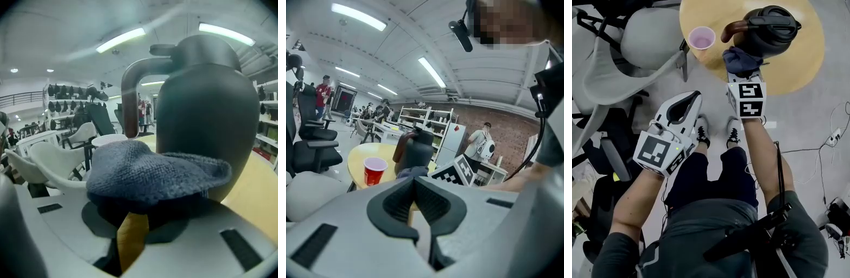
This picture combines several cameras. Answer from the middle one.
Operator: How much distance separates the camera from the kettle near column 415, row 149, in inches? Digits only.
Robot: 11.2
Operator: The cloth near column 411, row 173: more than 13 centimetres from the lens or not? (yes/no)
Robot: yes
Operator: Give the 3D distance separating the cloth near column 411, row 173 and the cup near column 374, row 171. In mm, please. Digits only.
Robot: 105
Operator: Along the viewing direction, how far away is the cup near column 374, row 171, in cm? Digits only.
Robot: 19.4
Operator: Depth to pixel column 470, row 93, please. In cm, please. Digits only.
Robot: 279.9
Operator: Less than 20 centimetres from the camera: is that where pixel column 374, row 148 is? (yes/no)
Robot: no
